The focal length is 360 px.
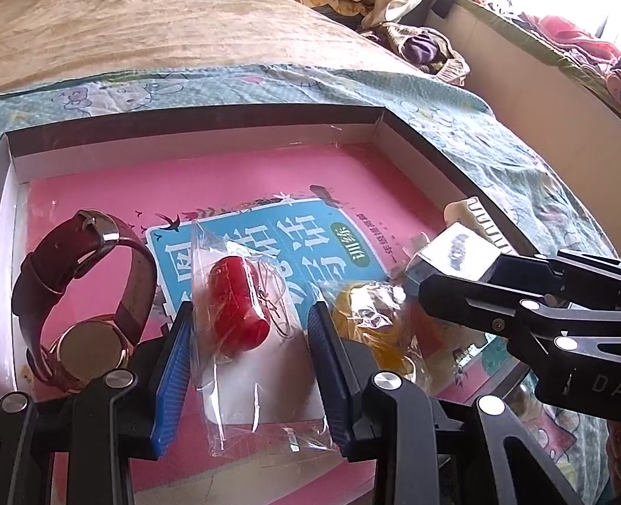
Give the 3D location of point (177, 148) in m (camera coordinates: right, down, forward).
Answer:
(-0.085, -0.068, 0.214)

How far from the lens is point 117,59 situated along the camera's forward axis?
0.312 meters

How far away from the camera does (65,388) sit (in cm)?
10.3

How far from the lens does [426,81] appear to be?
1.515 feet

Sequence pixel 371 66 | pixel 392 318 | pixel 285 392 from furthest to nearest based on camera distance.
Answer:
pixel 371 66 → pixel 392 318 → pixel 285 392

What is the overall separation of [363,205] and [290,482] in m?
0.180

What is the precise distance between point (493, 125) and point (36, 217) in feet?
1.919

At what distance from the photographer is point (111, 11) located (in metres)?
0.444

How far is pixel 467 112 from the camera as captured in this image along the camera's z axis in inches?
19.54

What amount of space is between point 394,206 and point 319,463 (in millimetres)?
182

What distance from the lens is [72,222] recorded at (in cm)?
7.9

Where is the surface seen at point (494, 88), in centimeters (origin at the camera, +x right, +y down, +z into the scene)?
(94.3, -77.0, 146.0)

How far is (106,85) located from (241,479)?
32.4 cm

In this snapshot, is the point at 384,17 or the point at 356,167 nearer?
the point at 356,167

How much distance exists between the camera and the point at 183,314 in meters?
0.103

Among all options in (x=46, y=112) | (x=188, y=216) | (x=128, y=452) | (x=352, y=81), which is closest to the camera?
(x=128, y=452)

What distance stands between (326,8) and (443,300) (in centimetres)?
166.8

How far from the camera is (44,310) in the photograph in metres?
0.075

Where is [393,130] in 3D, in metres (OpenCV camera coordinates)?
(0.075, -0.104, 0.293)

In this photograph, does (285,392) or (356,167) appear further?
(356,167)

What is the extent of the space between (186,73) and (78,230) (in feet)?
0.987

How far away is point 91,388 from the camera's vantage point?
0.066 metres

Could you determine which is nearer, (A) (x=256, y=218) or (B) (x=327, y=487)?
(B) (x=327, y=487)
